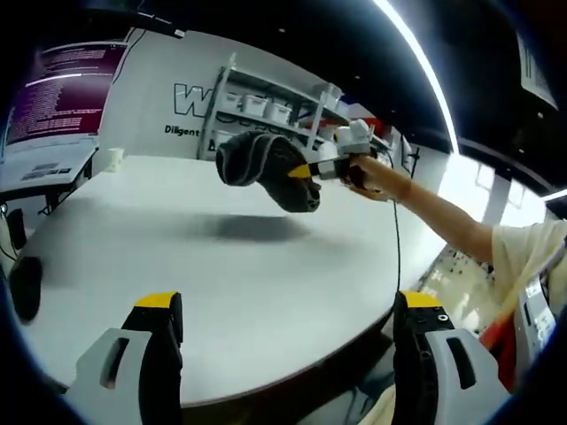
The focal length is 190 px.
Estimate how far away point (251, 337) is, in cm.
15.6
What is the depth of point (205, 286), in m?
0.205
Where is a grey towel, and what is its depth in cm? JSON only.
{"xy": [259, 157], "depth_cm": 33.5}
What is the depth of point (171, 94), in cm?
185.1
